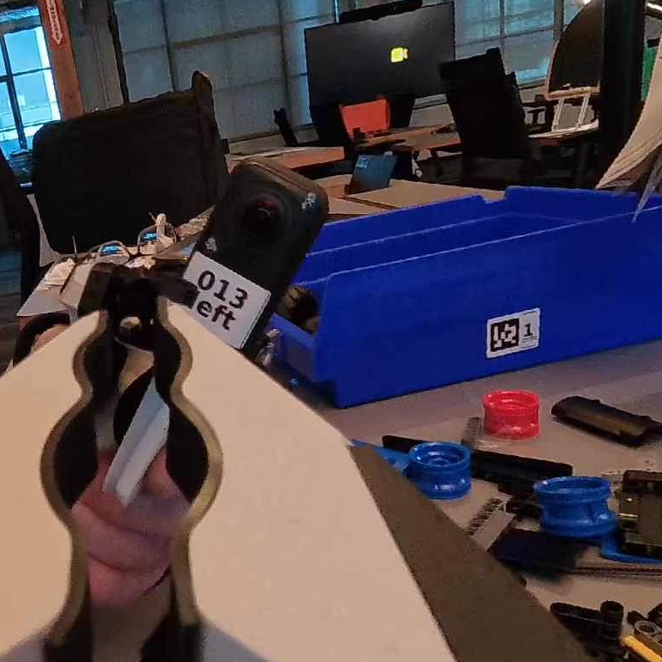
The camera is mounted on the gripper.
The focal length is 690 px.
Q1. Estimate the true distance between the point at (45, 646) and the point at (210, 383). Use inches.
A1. around 2.0 inches

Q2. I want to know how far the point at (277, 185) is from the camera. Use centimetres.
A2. around 30.0 centimetres

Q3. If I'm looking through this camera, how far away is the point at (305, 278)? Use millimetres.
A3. around 690 millimetres

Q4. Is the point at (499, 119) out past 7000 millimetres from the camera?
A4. nope

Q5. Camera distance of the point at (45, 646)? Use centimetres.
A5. around 6.1 centimetres

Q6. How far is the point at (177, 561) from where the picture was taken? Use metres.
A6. around 0.075 metres

